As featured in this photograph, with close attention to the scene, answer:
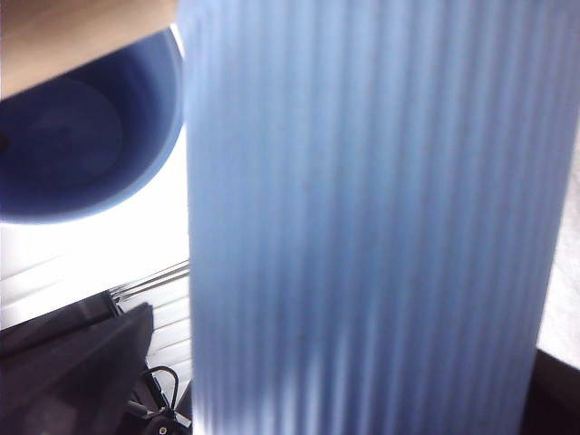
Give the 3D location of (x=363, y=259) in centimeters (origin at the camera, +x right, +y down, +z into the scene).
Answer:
(0.9, 0.6, 5.8)

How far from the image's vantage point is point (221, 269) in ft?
0.221

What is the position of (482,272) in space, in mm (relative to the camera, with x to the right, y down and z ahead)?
(27, 8, 61)

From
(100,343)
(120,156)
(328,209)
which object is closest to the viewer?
(328,209)

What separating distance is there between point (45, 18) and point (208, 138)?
0.104ft

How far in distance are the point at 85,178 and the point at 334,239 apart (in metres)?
0.154

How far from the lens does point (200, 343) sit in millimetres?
77

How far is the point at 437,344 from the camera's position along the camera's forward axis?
63 millimetres

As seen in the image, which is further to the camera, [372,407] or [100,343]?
[100,343]

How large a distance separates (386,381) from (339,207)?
0.028m

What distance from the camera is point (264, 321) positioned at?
0.210 ft

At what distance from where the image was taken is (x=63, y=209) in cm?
12.0

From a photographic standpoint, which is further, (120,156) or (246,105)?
(120,156)

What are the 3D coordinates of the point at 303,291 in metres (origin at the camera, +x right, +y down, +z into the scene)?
(0.001, 0.011, 0.061)

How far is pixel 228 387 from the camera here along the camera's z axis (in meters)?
0.071

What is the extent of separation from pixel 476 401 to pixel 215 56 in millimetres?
69

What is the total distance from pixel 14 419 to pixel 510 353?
0.273ft

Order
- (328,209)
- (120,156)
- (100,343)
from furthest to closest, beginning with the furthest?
1. (120,156)
2. (100,343)
3. (328,209)

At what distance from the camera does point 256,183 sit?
6.0 cm

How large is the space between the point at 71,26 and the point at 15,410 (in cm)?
6.5

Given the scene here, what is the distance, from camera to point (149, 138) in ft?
0.471

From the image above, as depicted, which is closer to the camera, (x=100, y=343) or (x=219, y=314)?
(x=219, y=314)

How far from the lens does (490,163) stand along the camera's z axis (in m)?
0.057
